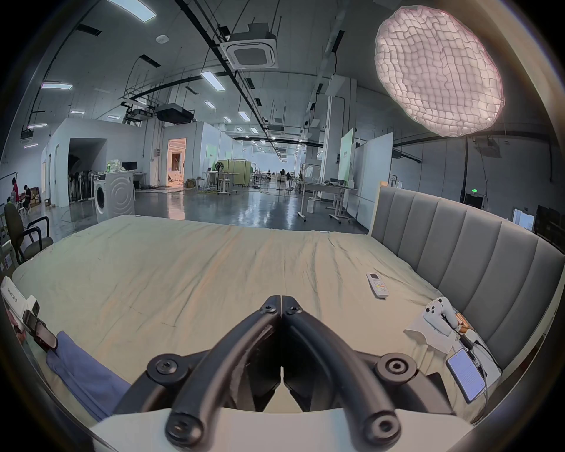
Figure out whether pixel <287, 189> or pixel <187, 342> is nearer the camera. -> pixel <187, 342>
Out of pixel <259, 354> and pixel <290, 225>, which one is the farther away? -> pixel <290, 225>
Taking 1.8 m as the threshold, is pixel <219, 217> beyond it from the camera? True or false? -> true
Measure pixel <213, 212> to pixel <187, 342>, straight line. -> 3.4 m
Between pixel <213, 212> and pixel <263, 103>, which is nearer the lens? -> pixel <213, 212>
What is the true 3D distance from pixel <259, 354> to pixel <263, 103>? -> 8.6 m
